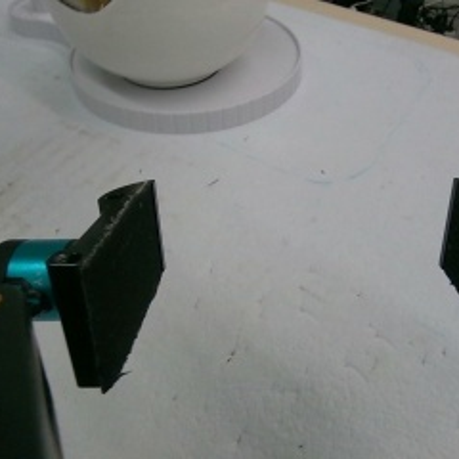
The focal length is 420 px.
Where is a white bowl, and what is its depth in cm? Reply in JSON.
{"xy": [161, 43], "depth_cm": 22.5}
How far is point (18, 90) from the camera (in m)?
0.287
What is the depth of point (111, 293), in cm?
8.3
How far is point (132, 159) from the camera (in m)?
0.242
